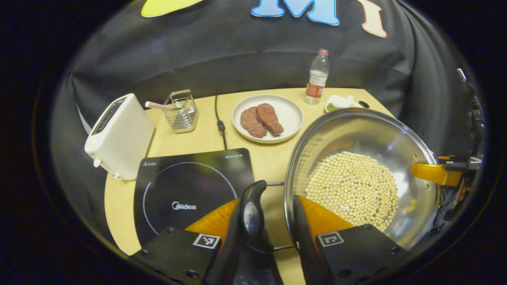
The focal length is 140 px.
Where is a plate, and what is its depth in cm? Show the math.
Pixel: (289, 114)
Edge pixels: (231, 118), (302, 118)
Apparent span = 302 − 231 = 71 px
Real span ≈ 22.3 cm
Distance from the camera = focal length × real span / apparent span = 140 × 22.3 / 71 = 44.0 cm
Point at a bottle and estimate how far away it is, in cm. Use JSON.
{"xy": [319, 65], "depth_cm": 41.5}
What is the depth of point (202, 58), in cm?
41.8
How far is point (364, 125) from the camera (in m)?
0.213
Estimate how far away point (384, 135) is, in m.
0.209
